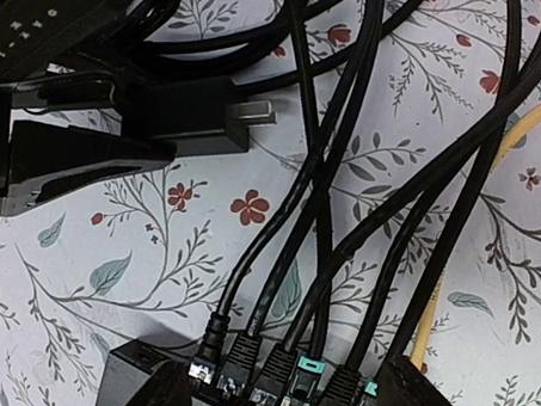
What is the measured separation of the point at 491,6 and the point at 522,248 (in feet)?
0.40

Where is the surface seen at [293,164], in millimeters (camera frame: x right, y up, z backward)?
(10, 18, -185)

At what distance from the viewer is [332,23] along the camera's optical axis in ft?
0.61

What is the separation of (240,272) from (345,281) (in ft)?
0.15

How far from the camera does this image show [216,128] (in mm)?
157

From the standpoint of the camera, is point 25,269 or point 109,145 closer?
point 109,145

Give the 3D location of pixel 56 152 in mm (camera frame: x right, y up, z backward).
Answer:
(-71, 16, -122)

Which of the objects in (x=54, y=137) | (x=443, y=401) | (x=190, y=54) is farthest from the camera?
(x=190, y=54)

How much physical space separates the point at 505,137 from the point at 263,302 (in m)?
0.12

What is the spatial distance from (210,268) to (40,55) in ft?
0.43

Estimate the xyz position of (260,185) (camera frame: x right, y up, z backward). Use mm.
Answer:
(-4, 8, -187)

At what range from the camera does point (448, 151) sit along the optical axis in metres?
0.13

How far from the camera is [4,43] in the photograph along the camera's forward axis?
2.80 inches

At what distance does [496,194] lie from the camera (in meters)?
0.17

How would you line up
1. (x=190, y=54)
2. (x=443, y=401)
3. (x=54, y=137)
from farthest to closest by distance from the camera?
(x=190, y=54)
(x=54, y=137)
(x=443, y=401)

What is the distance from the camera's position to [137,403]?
0.07 meters

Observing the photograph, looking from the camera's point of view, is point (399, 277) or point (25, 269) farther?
point (25, 269)

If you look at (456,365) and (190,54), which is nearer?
(456,365)

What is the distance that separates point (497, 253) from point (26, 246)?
9.92 inches

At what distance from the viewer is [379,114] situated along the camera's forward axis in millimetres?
179

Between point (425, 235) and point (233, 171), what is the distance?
9.3 cm

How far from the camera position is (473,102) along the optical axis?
17.0 centimetres

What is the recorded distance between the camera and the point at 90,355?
20.1cm
